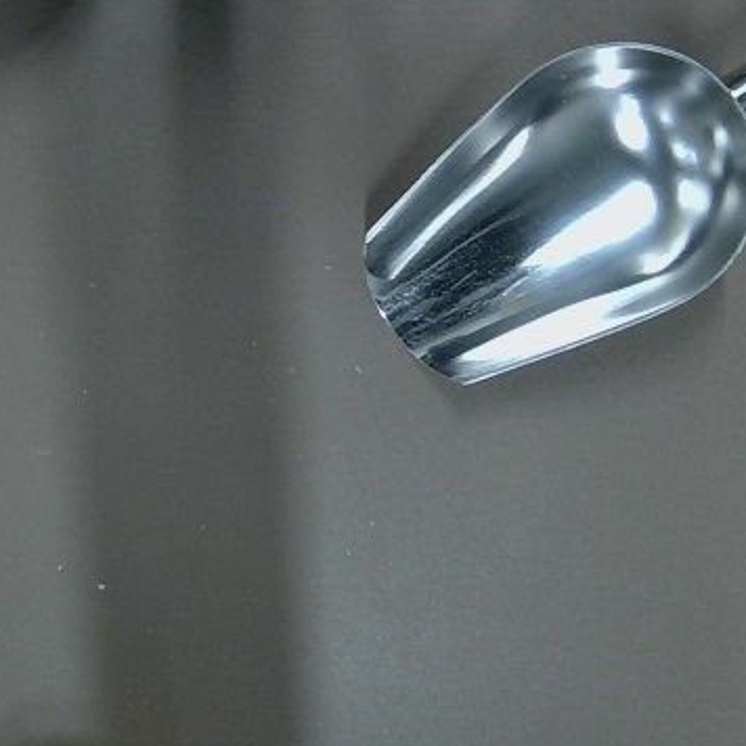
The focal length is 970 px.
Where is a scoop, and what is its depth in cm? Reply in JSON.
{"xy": [575, 212], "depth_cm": 36.2}
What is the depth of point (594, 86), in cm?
35.0
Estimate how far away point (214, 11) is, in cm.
39.4
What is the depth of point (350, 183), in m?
0.391
